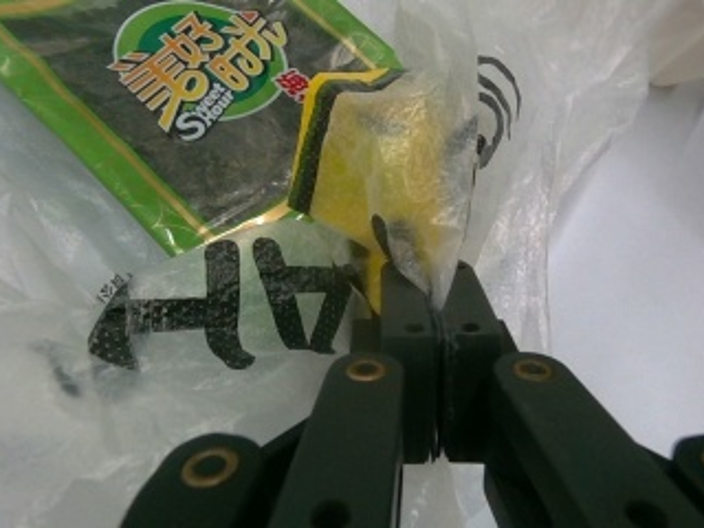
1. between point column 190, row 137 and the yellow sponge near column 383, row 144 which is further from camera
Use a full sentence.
For point column 190, row 137 versus the yellow sponge near column 383, row 144, the deeper object is point column 190, row 137.
